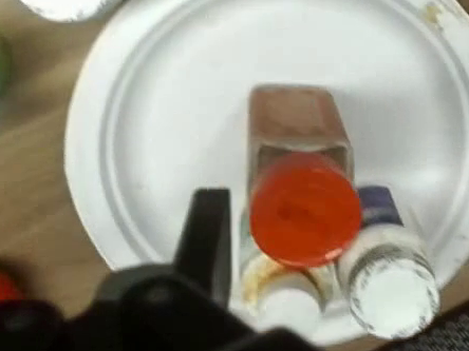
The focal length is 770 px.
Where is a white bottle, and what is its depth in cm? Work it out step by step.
Position in the image: (388, 280)
Endpoints: (338, 277), (425, 248)
Size in pixels = sqrt((425 - 338)**2 + (277 - 248)**2) = 92 px
Physical size ~ 4.1 cm
Distance = focal length * physical size / size in pixels = 770 * 4.1 / 92 = 34.3 cm
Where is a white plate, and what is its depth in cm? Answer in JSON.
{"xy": [294, 8], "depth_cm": 37.6}
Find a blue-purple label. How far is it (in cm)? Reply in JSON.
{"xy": [378, 201], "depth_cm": 37.9}
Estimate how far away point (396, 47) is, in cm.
38.6
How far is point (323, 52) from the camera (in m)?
0.39
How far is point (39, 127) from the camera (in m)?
0.39
